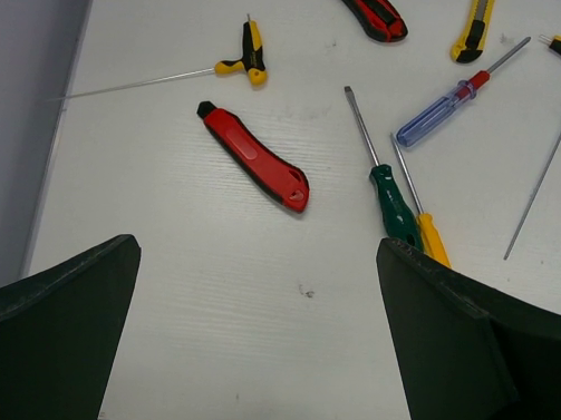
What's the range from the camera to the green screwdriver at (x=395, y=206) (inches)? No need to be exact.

The green screwdriver at (x=395, y=206) sits about 17 inches away.

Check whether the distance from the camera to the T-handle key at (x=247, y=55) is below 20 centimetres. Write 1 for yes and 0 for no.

0

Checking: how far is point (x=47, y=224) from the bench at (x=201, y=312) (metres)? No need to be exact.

Roughly 0.19 metres.

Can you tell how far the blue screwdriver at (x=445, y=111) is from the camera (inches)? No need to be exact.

Depth: 18 inches.

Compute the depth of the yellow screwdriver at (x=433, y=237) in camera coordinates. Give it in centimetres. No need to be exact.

About 42 centimetres.

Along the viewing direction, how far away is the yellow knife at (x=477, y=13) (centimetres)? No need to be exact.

Looks like 48 centimetres.

